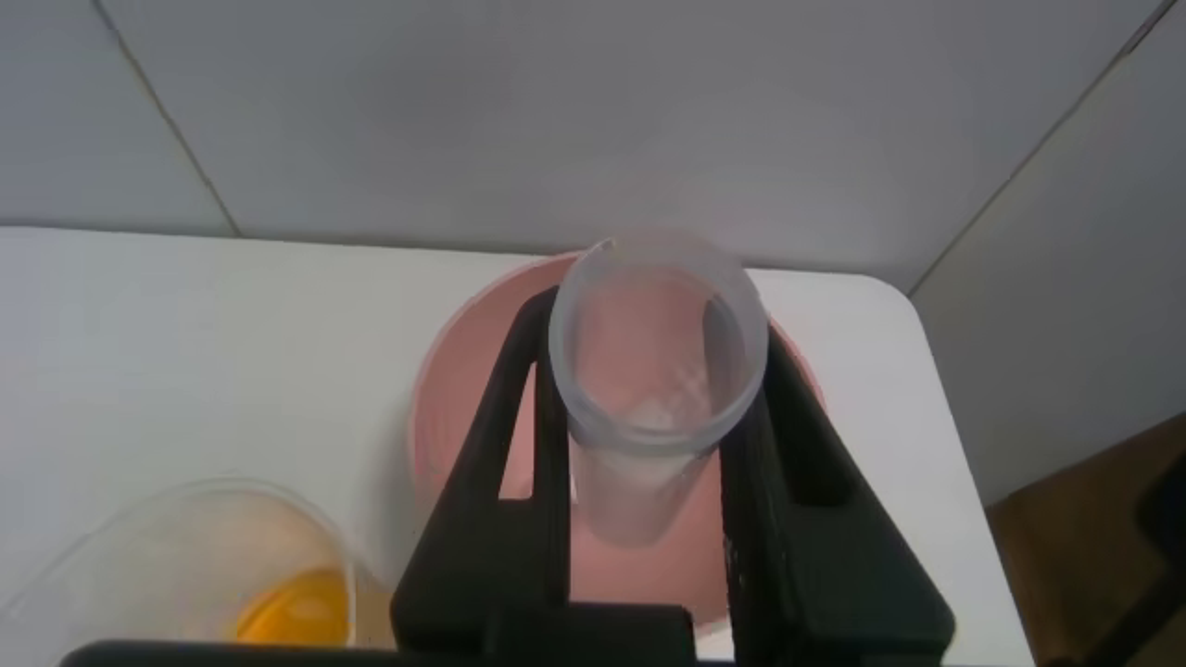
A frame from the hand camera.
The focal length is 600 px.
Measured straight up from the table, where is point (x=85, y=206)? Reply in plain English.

It's 1.6 cm up.

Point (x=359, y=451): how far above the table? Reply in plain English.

Its height is 0.0 cm.

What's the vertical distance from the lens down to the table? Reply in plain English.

It's 26.5 cm up.

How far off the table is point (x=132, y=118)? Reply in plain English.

It's 7.4 cm up.

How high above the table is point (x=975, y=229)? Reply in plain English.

Its height is 4.1 cm.

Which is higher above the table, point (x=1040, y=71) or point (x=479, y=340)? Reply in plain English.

It's point (x=1040, y=71).

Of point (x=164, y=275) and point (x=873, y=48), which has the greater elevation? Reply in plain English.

Point (x=873, y=48) is higher.

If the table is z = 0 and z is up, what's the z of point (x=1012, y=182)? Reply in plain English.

It's 7.3 cm up.

